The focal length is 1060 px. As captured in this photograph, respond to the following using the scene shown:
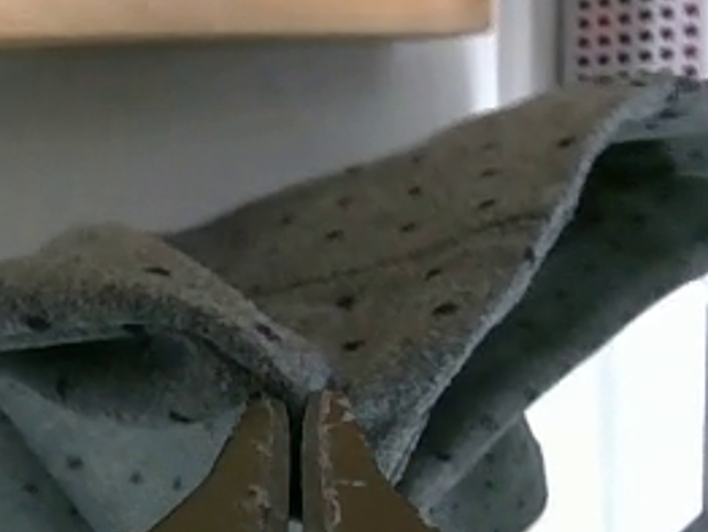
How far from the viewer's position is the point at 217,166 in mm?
407

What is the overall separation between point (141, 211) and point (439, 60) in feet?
0.676

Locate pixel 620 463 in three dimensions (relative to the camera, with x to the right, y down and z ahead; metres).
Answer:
(0.182, 0.135, 0.736)

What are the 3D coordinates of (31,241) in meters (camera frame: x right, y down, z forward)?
(-0.106, -0.008, 0.341)

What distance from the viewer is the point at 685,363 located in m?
0.827

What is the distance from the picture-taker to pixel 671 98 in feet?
1.043

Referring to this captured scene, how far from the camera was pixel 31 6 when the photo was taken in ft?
0.907

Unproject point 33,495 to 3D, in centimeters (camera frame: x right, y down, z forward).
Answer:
(-9.7, 6.8, 31.2)

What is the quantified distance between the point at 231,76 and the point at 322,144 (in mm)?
61

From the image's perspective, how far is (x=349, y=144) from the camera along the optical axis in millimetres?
471

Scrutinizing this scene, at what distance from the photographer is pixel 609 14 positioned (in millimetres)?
586

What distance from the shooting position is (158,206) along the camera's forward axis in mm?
384

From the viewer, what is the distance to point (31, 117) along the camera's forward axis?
13.31 inches

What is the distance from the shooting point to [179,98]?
390 mm
